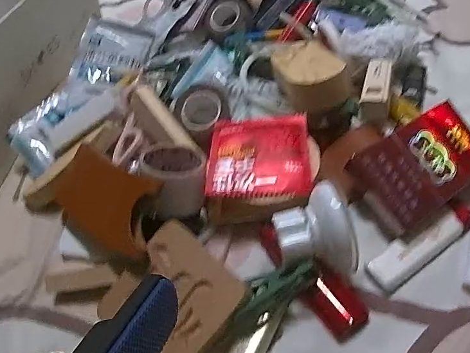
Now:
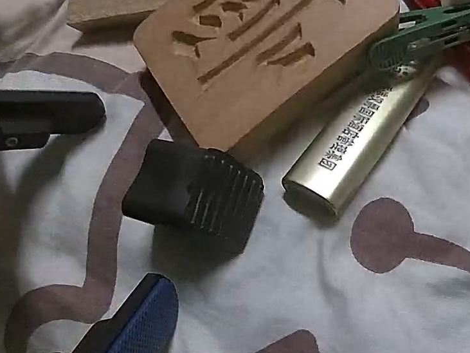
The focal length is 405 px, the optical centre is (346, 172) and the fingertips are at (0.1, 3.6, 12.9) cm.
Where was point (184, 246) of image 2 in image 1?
out of view
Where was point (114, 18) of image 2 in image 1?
[78, 289]
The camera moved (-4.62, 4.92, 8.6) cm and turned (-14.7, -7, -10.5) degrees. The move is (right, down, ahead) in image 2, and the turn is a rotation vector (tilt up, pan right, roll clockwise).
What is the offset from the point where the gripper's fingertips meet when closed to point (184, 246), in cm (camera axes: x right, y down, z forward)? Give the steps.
Match in image 1: out of view, so can't triangulate
Depth ≈ 11.1 cm
Right of the camera ≈ -4.7 cm
Down from the camera ≈ 2.2 cm
Offset = (right, down, depth) − fingertips = (-4.7, 2.2, 11.1) − (0.1, 3.6, 12.9) = (-4.8, -1.4, -1.8) cm
Is that point where the fingertips would close? no
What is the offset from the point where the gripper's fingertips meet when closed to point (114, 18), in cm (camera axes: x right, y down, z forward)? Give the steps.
Match in image 1: (78, 289)
Lens distortion: too large to triangulate
Depth ≈ 13.5 cm
Right of the camera ≈ -9.3 cm
Down from the camera ≈ -6.2 cm
Offset = (right, down, depth) − fingertips = (-9.3, -6.2, 13.5) − (0.1, 3.6, 12.9) = (-9.4, -9.8, 0.6) cm
Is that point where the fingertips would close? no
